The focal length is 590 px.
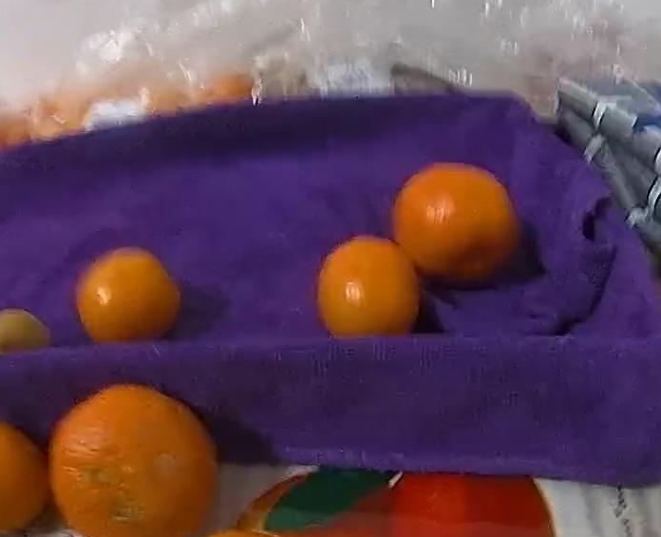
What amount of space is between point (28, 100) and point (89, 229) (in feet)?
0.809

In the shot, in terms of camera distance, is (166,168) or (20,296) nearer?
(20,296)

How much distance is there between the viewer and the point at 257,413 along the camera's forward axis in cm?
14.4

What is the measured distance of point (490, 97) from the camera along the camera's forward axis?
0.291 metres

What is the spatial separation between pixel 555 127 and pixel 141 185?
0.711 feet

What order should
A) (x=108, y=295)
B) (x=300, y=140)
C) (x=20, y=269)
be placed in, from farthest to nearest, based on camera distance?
(x=300, y=140)
(x=20, y=269)
(x=108, y=295)

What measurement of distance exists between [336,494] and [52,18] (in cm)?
45.5

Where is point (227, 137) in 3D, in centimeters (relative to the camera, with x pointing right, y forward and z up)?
(-5.4, 31.5, 7.4)

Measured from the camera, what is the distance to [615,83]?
0.261 metres

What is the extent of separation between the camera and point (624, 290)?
6.30 inches

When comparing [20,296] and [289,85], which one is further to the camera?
[289,85]

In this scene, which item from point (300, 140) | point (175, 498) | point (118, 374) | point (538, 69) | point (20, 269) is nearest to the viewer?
point (175, 498)

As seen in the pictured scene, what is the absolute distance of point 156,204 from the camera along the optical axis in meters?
0.290

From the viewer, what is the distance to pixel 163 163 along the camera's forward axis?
317 mm

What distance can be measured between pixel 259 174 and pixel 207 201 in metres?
0.033

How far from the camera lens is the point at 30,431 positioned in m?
0.147

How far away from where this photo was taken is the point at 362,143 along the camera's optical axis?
305 mm

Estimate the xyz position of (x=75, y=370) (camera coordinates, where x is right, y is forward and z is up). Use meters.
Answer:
(-0.067, 0.142, -0.025)

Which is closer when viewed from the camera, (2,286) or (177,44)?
(2,286)

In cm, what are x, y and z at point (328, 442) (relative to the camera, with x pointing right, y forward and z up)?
(0.0, 14.5, -4.4)

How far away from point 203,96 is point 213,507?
0.276 meters

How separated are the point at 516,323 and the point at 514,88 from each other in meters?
0.192

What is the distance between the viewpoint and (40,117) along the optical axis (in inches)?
16.00
